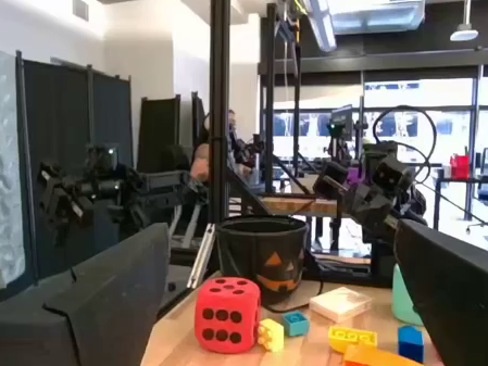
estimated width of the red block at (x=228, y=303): 86 mm
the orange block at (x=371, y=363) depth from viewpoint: 409 mm
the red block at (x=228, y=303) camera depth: 473 mm
